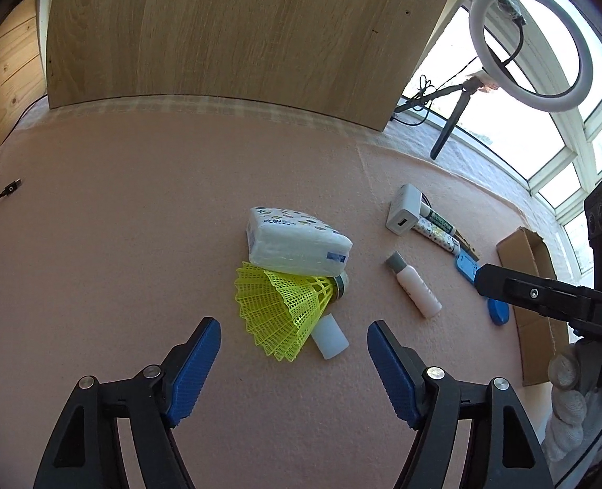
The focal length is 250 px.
* **the tissue pack at x=296, y=244-point x=363, y=376 closer to camera:** tissue pack at x=296, y=244
* **point x=218, y=433-the pink mat at x=131, y=229 closer to camera:** point x=218, y=433
* **the small white tube at x=330, y=336-point x=416, y=151 closer to camera:** small white tube at x=330, y=336
* **point x=206, y=63-point x=163, y=275 closer to camera:** point x=163, y=275
* **point x=250, y=59-point x=319, y=437 closer to camera:** point x=319, y=437
* **spatial distance the tissue pack at x=296, y=244 to point x=319, y=437 (centimetres):** 13.8
